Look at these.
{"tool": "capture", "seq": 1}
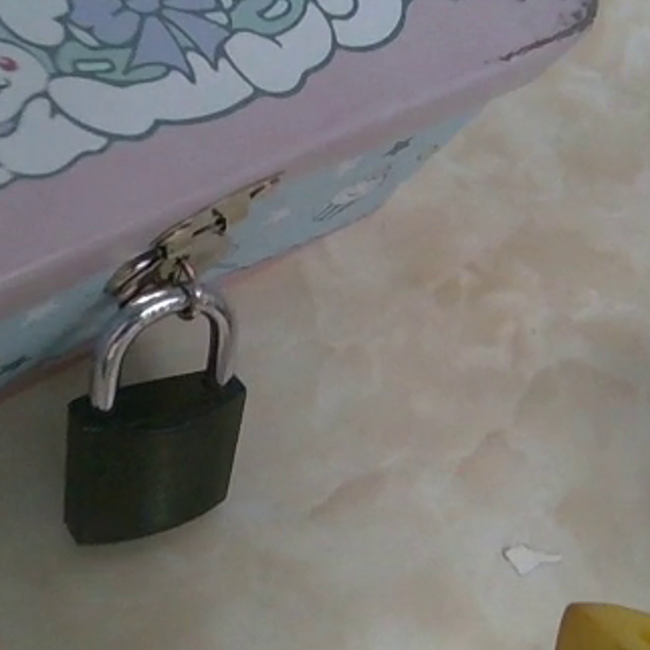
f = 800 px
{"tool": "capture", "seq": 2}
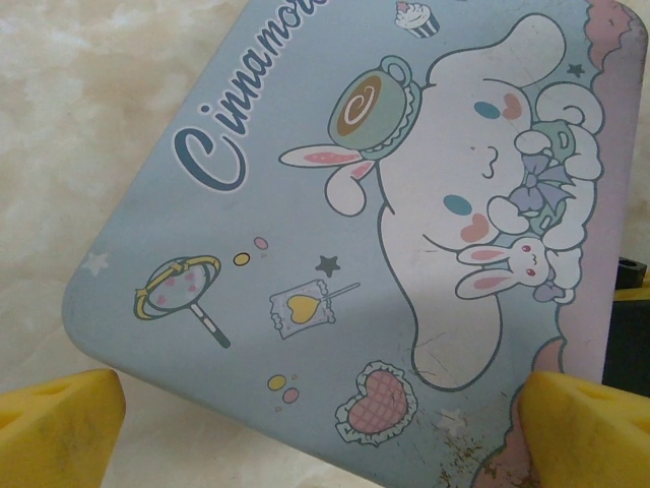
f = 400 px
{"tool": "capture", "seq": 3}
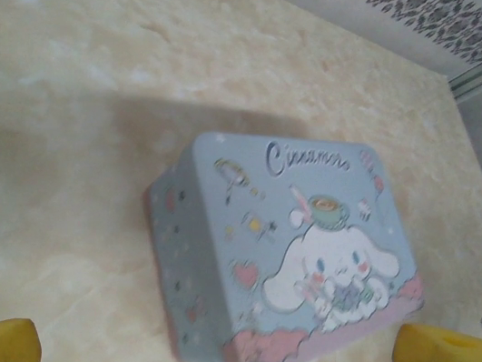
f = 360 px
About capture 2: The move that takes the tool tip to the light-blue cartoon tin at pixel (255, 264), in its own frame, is 1.7 centimeters to the left, 2.3 centimeters up and 2.1 centimeters forward.
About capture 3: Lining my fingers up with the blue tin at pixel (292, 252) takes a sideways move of 4.3 centimeters to the right.
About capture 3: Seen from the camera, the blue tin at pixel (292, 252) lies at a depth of 20.0 centimeters.
